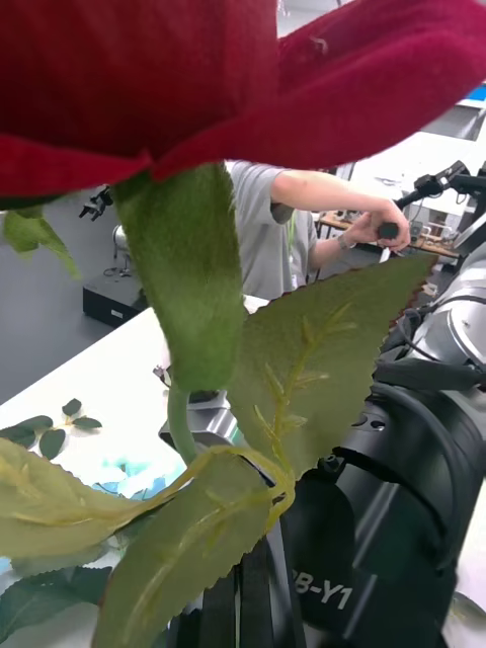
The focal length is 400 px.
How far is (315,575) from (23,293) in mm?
2872

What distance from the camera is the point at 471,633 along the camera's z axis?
407mm

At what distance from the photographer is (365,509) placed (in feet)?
0.516

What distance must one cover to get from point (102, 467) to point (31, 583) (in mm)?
116

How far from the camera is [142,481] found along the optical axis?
1.298 feet

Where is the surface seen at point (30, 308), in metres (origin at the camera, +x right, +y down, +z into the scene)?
(-1.294, -0.098, 2.435)

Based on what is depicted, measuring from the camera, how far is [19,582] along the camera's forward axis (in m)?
0.366

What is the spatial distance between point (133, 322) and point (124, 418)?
0.323m

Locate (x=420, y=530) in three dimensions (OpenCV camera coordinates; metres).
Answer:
(0.073, 0.083, 0.159)

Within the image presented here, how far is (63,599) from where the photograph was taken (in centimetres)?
34.6

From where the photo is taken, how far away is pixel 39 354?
2.026 metres

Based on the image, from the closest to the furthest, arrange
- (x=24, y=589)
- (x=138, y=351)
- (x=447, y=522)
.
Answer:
(x=447, y=522) < (x=24, y=589) < (x=138, y=351)

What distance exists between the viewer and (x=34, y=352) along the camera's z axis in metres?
2.036

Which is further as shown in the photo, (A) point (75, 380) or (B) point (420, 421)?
(A) point (75, 380)

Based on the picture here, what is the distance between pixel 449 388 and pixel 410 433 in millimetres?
44

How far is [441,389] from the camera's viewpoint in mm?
211

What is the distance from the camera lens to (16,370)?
1.886 metres

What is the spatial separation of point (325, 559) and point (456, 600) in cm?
41.7

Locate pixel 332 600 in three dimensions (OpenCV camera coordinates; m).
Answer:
(0.030, 0.091, 0.129)

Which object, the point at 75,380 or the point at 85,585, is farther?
the point at 75,380

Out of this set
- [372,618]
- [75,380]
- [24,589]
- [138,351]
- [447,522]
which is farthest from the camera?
[138,351]

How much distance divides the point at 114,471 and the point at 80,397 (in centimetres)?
26.1

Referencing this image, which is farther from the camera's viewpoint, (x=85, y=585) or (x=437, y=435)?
(x=85, y=585)
